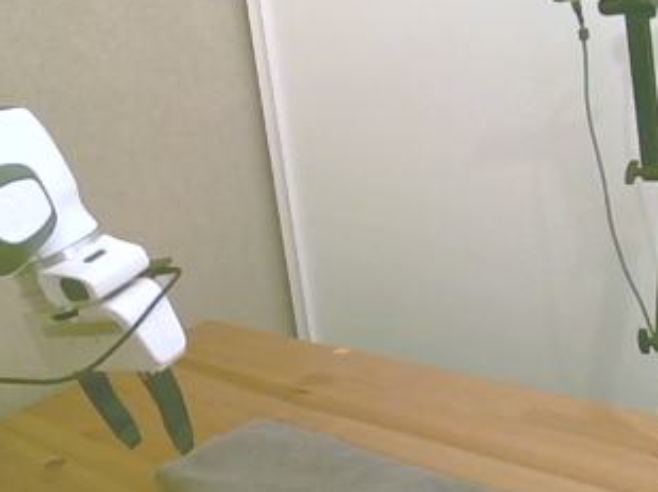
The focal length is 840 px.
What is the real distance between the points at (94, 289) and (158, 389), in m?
0.115
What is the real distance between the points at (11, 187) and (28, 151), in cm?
5.8
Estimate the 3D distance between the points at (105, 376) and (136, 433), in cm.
6.8
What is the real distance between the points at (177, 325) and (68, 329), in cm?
12.6
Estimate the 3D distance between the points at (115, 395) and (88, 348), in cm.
8.0
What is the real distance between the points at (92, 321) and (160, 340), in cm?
8.0
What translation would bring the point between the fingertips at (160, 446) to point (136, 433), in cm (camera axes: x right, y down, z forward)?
-2.9, -0.5, 2.9
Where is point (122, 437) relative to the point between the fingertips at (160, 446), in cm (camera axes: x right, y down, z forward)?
-4.0, -0.4, 1.6
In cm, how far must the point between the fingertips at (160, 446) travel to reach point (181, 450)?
5.0
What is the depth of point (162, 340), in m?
0.696
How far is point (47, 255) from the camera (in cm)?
70.0
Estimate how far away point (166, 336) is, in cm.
69.9
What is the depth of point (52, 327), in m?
0.786
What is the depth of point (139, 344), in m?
0.701
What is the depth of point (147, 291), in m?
0.701
